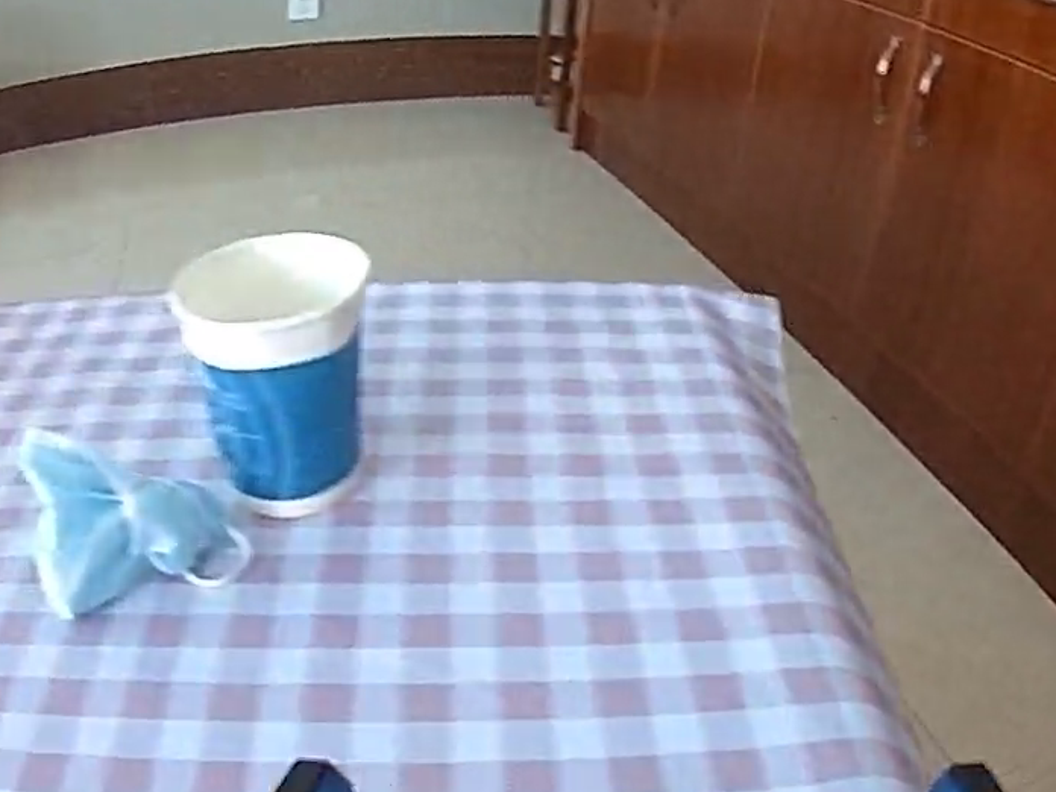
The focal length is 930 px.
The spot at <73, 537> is 3 centimeters above the table.
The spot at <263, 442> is 4 centimeters above the table.
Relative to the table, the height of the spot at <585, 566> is 0 centimeters.
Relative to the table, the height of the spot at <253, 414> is 5 centimeters.
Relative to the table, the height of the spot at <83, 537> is 3 centimeters.
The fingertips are 10 centimeters off the table.
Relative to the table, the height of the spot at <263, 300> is 7 centimeters.
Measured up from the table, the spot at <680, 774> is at 0 centimeters.
